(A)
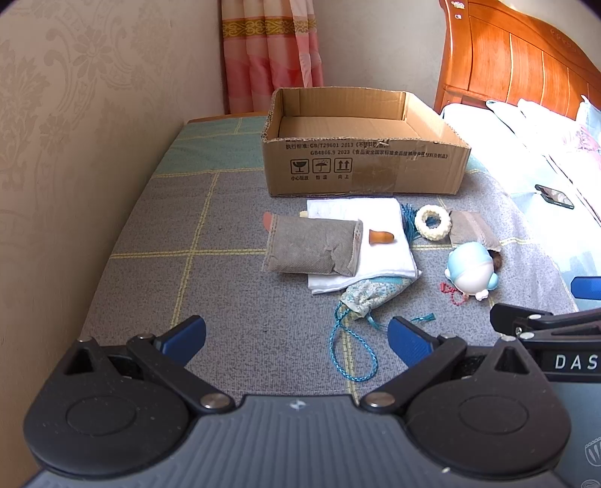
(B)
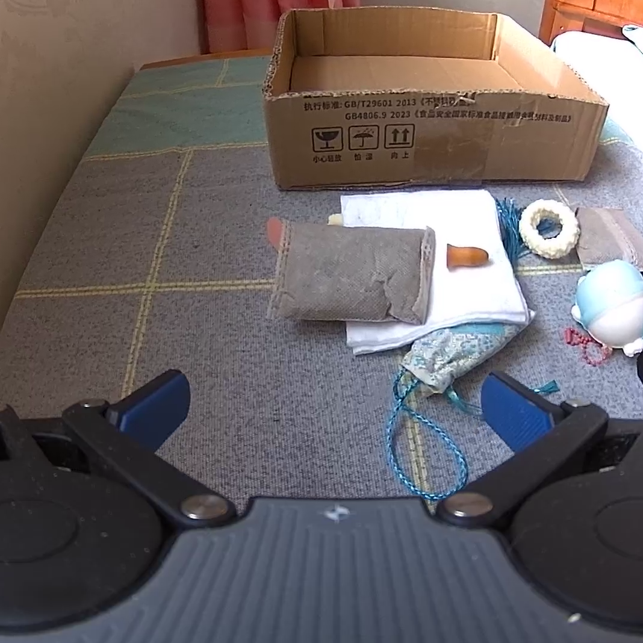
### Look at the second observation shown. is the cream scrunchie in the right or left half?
right

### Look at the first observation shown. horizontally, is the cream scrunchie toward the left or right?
right

